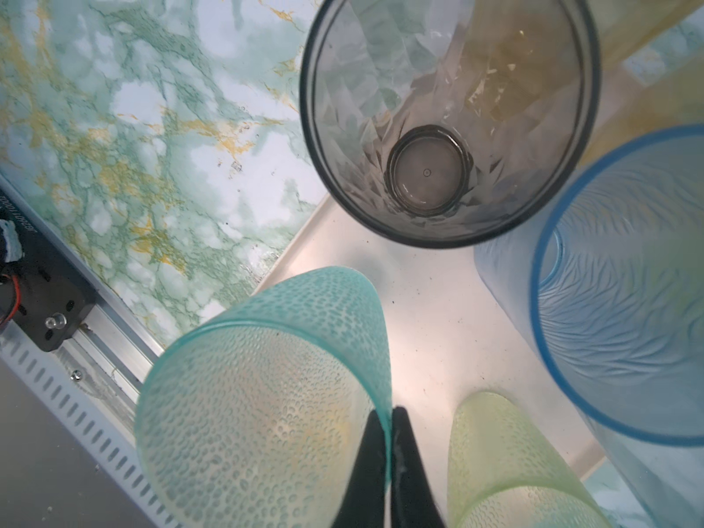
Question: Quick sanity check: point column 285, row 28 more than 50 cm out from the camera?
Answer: no

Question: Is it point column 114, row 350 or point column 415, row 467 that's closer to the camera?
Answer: point column 415, row 467

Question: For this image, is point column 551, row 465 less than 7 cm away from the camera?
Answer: no

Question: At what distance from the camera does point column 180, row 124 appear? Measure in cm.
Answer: 24.9 cm

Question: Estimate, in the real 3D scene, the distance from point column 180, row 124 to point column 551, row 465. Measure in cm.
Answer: 32.8 cm

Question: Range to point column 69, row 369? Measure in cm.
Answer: 29.5 cm

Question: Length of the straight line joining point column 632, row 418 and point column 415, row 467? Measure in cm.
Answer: 7.0 cm

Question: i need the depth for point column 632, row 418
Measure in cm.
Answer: 8.3 cm

